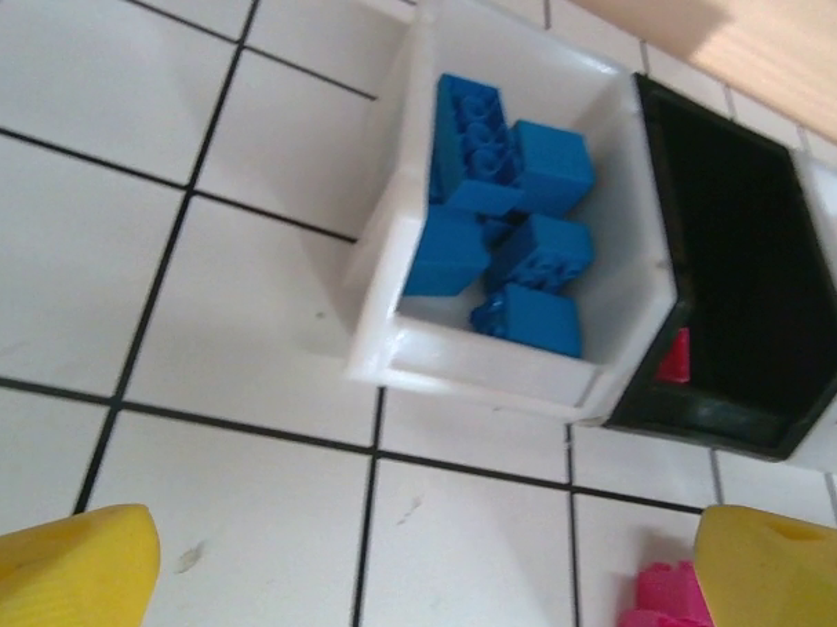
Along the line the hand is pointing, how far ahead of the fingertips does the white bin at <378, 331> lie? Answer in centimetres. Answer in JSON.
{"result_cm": 11.0}
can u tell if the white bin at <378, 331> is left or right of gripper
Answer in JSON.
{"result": "left"}
